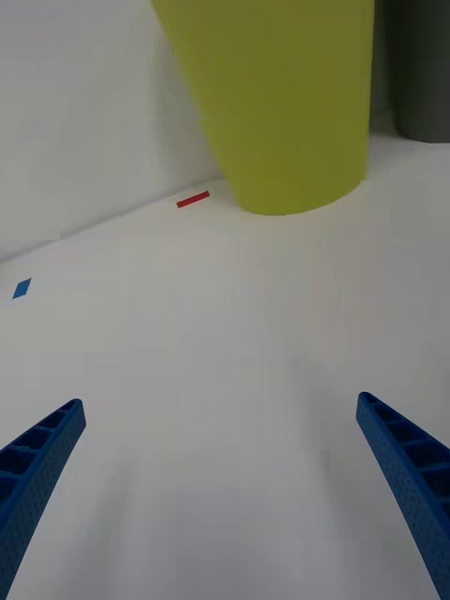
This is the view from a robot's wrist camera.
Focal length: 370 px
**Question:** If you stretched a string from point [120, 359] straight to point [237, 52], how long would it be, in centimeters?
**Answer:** It's about 26.5 centimetres.

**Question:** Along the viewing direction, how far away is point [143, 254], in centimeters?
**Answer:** 42.8 centimetres from the camera.

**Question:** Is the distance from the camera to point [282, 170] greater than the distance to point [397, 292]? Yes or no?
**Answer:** yes

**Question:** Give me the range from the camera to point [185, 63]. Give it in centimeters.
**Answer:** Its depth is about 32.5 centimetres.

